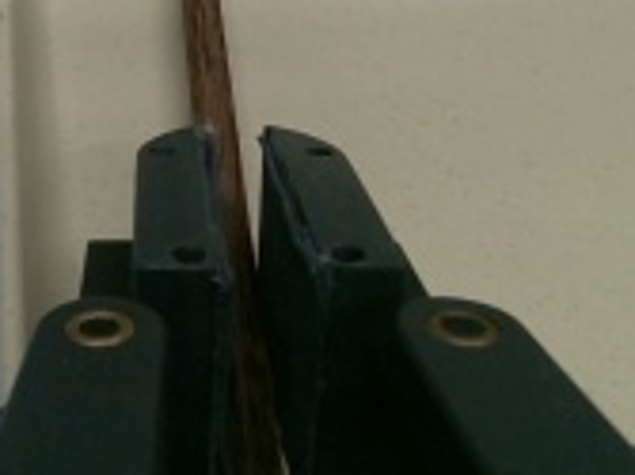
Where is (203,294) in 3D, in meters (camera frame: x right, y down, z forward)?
(-0.010, 0.005, 0.075)

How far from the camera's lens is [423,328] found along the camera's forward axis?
2.84 inches

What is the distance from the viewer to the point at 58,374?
6.2cm

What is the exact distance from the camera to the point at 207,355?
7.7cm

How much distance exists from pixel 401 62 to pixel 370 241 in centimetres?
7.1

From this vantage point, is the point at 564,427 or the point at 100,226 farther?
the point at 100,226

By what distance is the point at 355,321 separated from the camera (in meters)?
0.08

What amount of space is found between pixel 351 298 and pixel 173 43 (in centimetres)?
7.3

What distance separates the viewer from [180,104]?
127mm

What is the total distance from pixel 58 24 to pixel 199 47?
0.94 inches

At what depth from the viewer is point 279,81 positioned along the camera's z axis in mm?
135

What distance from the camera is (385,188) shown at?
129 millimetres

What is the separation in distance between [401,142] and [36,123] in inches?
2.25

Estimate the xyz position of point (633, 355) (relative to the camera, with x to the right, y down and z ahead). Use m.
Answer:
(0.042, 0.016, 0.126)

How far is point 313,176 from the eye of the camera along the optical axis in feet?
0.30

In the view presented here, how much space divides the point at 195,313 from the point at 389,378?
1.8cm

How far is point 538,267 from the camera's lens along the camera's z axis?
0.13m

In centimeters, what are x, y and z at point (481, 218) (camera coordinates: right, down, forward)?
(2.4, -0.3, 13.1)

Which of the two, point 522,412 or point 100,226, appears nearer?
point 522,412

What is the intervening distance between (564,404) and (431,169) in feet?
0.24
